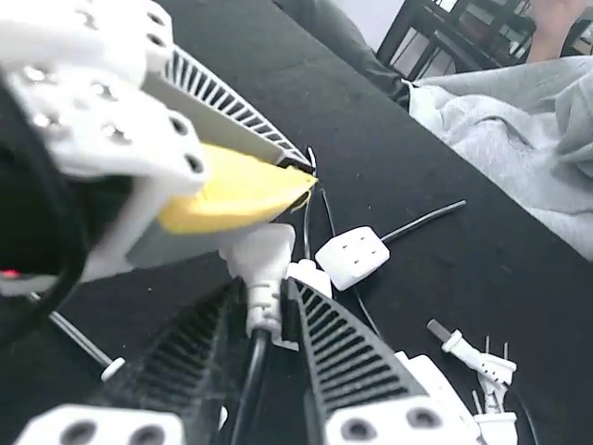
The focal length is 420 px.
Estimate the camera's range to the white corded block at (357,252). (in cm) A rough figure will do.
The range from the camera to the white corded block at (357,252) is 27 cm.

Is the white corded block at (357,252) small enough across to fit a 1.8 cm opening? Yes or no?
No

